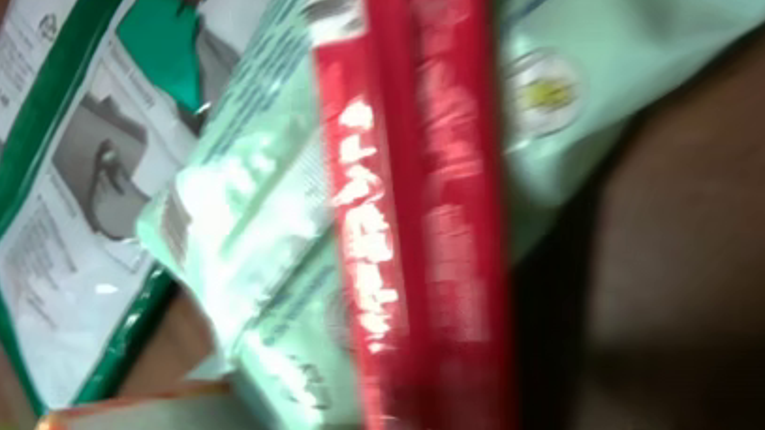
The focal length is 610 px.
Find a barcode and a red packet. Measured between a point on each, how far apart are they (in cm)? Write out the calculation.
Barcode: at (333, 10), depth ≈ 9.7 cm
Red packet: at (399, 15), depth ≈ 9.3 cm
Offset across the image ≈ 1.1 cm
Depth offset = 9.7 - 9.3 = 0.4 cm
Straight-line distance = sqrt(offset across the image^2 + depth offset^2) = sqrt(1.1^2 + 0.4^2) = 1.2 cm
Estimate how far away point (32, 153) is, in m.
0.195
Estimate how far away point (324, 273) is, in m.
0.116
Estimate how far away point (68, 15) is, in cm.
18.4
